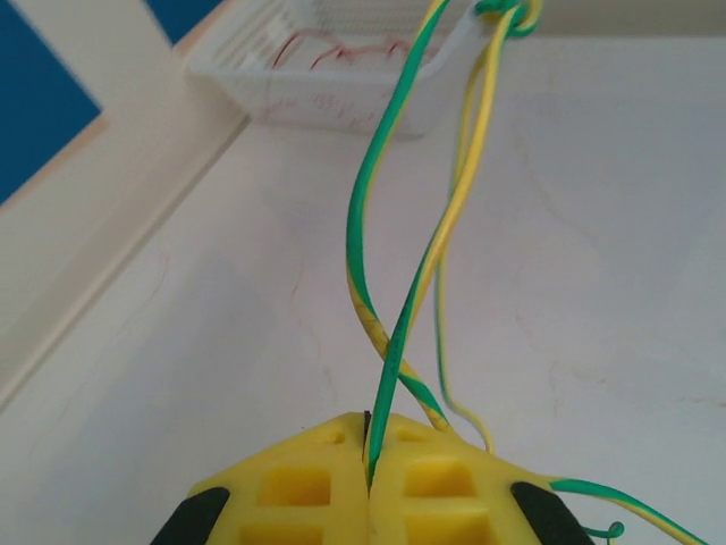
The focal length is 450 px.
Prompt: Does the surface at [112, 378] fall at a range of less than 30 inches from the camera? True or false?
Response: true

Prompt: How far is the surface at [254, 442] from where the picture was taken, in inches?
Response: 14 inches

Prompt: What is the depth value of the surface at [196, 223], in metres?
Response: 0.54 metres

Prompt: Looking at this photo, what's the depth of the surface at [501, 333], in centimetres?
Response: 36 centimetres

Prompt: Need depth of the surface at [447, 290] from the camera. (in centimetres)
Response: 39 centimetres

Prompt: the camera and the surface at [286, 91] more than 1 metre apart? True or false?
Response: false

